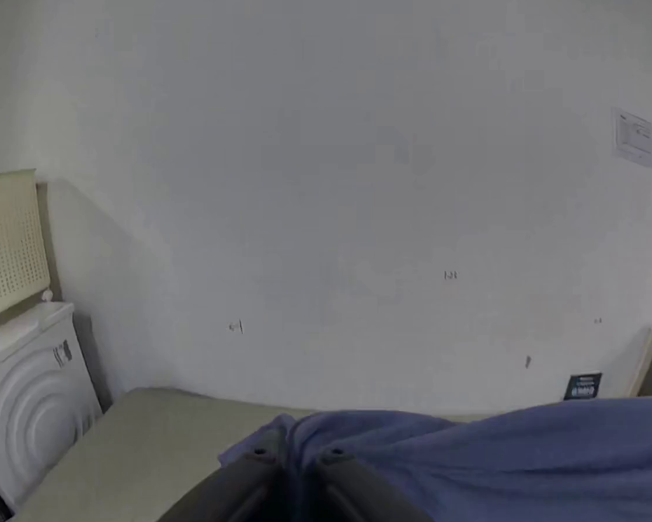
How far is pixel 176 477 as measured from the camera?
66.9 centimetres

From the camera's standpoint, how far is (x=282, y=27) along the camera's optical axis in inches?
30.88

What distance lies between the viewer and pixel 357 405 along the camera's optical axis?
3.384ft

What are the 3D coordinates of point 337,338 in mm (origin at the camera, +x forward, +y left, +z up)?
(983, -35, -235)

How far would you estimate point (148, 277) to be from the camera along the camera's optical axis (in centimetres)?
99.4

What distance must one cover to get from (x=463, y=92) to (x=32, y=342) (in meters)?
1.44

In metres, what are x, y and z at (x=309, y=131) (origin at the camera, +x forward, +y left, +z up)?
(0.853, 0.040, 0.351)

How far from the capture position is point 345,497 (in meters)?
0.07

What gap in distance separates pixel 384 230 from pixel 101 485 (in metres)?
1.04

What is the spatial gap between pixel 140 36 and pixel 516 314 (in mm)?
1472

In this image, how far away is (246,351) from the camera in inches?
40.25

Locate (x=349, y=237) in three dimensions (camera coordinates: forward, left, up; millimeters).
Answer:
(912, -66, 64)

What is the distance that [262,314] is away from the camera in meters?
0.99

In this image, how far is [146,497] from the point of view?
1.920ft

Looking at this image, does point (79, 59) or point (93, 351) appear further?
point (93, 351)

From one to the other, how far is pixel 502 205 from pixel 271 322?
76.0cm

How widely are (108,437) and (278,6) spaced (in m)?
1.36

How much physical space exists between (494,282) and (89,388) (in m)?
1.44

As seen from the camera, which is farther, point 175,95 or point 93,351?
point 93,351

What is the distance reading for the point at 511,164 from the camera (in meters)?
0.82

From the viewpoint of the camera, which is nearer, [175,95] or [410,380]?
[175,95]
